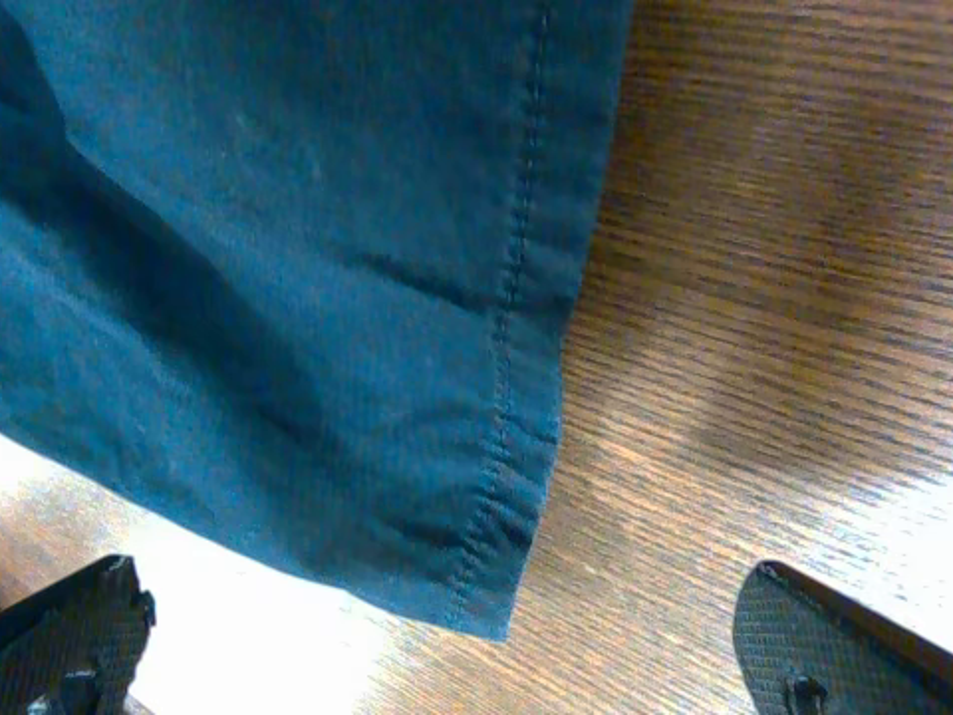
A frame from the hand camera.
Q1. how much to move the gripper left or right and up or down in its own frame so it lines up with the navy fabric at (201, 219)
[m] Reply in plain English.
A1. The alignment correction needed for the navy fabric at (201, 219) in the gripper's own frame is 0.054 metres to the left and 0.039 metres up.

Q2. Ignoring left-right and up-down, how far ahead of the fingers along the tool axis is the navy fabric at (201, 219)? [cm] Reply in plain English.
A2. The forward offset of the navy fabric at (201, 219) from the gripper's fingertips along the approach axis is 7.1 centimetres.

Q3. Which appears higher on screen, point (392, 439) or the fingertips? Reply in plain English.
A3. Point (392, 439) is higher in the camera image.

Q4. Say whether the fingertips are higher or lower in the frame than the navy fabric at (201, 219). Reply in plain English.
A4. In the frame, the fingertips appear lower than the navy fabric at (201, 219).

